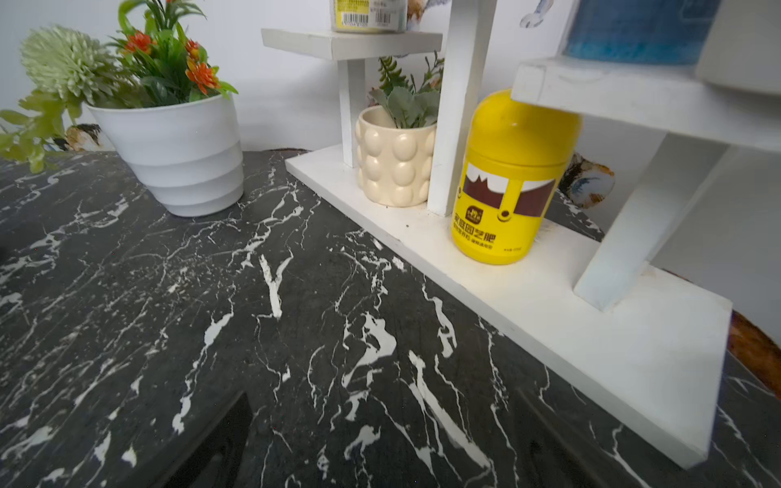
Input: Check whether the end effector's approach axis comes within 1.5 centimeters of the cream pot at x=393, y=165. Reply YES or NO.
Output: NO
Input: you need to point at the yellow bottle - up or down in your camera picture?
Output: Up
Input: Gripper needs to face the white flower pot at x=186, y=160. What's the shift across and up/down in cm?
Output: 19.8 centimeters left, 3.7 centimeters up
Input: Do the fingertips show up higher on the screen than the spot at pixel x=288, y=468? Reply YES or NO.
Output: YES
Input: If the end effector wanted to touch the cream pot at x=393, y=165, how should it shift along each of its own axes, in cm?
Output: 1.2 centimeters right, 3.2 centimeters up, 22.7 centimeters forward
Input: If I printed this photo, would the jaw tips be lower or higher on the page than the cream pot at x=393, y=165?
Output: Lower
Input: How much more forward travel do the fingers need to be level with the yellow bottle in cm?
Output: Approximately 12.9 centimeters
